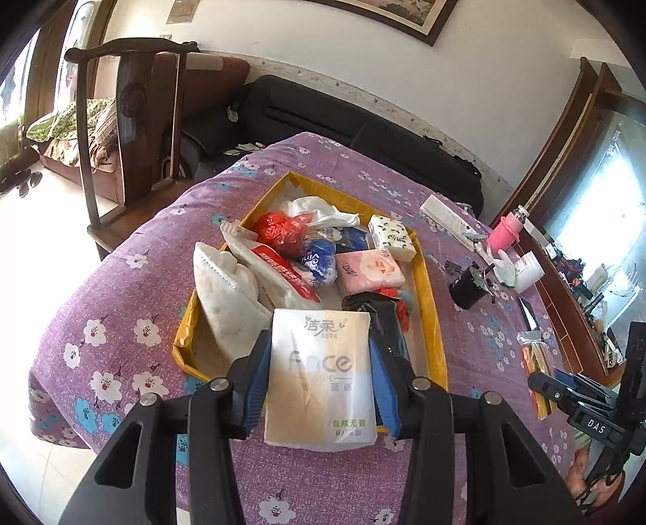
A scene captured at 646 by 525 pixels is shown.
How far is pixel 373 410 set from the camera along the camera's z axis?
0.09m

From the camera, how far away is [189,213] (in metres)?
0.26

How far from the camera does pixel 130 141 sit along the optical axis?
1.554ft

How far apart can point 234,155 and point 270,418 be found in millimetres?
1403

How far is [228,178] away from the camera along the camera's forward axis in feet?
1.13

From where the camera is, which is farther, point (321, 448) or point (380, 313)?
point (380, 313)

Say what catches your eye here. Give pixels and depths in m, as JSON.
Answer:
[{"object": "white cloth", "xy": [226, 295], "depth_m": 0.163}, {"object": "red bag", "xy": [283, 230], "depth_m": 0.254}, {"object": "yellow tray", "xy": [434, 323], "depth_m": 0.253}, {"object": "pink tissue pack", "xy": [370, 270], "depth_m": 0.280}]

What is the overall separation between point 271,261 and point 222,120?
4.799ft

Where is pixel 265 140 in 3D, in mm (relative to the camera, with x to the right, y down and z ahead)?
(-360, -847, 1416)

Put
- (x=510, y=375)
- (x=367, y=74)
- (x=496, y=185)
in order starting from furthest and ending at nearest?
(x=496, y=185), (x=367, y=74), (x=510, y=375)

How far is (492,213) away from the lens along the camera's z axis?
1.76m

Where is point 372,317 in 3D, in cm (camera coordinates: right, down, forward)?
(4.5, 4.0, 21.3)

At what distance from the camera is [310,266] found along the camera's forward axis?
0.25 meters

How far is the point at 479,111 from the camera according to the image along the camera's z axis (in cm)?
128.1

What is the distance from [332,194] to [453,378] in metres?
0.32

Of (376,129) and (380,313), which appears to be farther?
(376,129)

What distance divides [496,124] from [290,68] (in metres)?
1.60

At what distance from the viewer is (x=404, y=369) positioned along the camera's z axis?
0.284 feet
